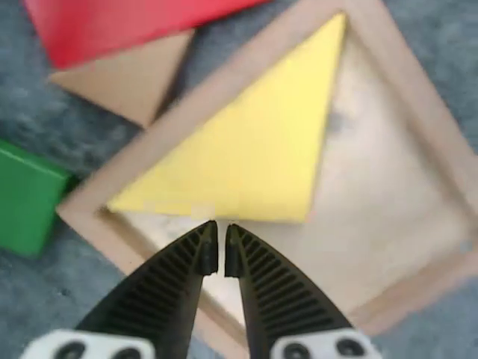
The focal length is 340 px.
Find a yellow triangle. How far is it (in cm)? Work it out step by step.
Location: (255, 157)
Endpoints: (224, 108), (308, 211)
Size in pixels = √((308 − 224)² + (211 − 108)²) = 133 px
Real size ≈ 4.9 cm
Depth = focal length × real size / size in pixels = 340 × 4.9 / 133 = 12.5 cm
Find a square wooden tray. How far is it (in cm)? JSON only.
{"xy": [216, 85], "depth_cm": 11.4}
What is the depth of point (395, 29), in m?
0.111
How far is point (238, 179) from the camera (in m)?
0.123
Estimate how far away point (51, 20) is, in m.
0.105
